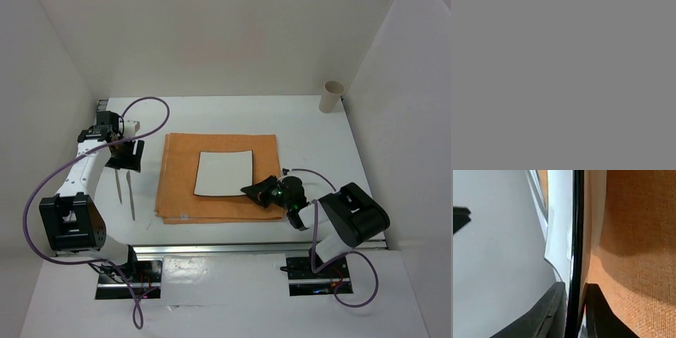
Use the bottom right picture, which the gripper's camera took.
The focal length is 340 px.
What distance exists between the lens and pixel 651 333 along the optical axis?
199mm

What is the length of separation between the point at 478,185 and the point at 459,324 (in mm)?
337

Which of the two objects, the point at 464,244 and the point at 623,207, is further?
the point at 464,244

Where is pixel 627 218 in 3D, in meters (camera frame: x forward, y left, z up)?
(0.194, -0.037, 0.021)

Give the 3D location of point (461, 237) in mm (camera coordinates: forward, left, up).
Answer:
(807, 243, 39)

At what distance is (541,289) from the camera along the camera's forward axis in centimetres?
86.1

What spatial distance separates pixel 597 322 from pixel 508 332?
0.03 m

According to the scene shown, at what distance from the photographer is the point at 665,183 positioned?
0.14 metres

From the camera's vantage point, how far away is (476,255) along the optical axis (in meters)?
0.81

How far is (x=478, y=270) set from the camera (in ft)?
2.69

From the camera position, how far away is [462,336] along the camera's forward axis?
0.83 meters

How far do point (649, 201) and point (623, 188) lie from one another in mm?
29

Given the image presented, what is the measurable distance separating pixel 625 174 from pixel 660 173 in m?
0.04

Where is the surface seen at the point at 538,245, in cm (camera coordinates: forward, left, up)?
(83.4, 6.3, 2.1)

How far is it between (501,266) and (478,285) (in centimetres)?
7.3

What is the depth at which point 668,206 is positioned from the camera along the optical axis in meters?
0.15

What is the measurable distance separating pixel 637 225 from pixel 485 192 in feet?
2.15

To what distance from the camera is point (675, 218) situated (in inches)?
5.69

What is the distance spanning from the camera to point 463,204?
78.8 centimetres
